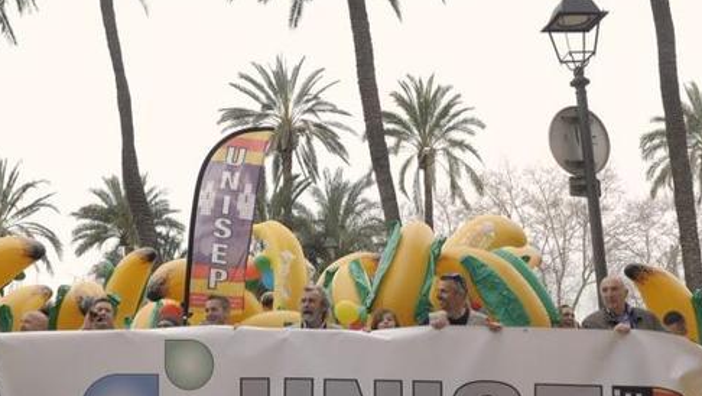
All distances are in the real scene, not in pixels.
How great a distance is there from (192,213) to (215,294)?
1.30 meters

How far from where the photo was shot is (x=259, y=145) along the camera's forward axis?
1435 cm

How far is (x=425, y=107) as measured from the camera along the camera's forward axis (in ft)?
141

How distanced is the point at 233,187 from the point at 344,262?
223cm

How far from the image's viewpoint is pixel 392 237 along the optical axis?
33.5 feet

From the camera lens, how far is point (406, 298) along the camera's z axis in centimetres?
976

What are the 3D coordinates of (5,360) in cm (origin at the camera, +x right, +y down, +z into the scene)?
(-258, 121, 796)

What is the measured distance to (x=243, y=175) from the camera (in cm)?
1404

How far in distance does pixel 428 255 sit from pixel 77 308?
4.05 m

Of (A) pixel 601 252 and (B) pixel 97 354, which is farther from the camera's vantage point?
(A) pixel 601 252

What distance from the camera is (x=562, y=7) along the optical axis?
10.0 metres

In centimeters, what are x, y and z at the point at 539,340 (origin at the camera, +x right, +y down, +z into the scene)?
(133, 101, 787)

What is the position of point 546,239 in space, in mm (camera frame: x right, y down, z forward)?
(8341, 1783, 47734)

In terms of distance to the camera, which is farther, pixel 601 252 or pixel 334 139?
pixel 334 139

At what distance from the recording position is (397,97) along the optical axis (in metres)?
43.5

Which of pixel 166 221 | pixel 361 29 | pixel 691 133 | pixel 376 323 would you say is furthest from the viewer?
pixel 166 221

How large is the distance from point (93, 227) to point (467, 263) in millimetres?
38931

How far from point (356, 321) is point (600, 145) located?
2.83 meters

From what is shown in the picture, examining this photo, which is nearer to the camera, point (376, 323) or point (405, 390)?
point (405, 390)

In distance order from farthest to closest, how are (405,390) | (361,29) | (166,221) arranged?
(166,221) > (361,29) > (405,390)

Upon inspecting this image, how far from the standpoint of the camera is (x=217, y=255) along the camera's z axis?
13.2 metres

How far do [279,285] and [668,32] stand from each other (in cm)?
841

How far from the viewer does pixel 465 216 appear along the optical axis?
50301 millimetres
